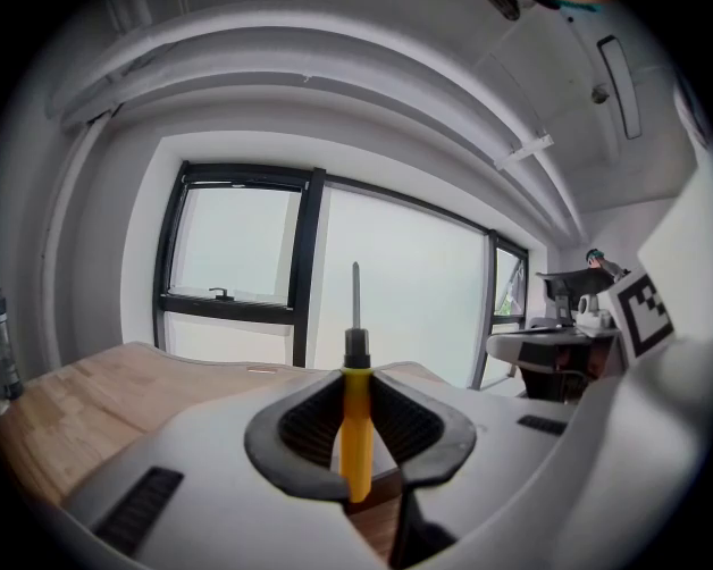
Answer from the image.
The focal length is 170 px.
the screwdriver at [357, 428] distance from lens:
8.8 cm.
the spot at [399, 309] to the screwdriver at [357, 428] dist:
115.5 cm.
the spot at [506, 344] distance to camera:
13.5 cm.
range to the spot at [231, 244]:
87.8 cm.
nearer item, the spot at [426, 371] vs the spot at [224, 187]:
The spot at [426, 371].
camera range to the spot at [399, 309]:
119.9 cm.
range the spot at [456, 187] to the spot at [382, 311]:
97.2 cm.
measured distance the spot at [224, 187] to the spot at [426, 371]:
150.1 cm.
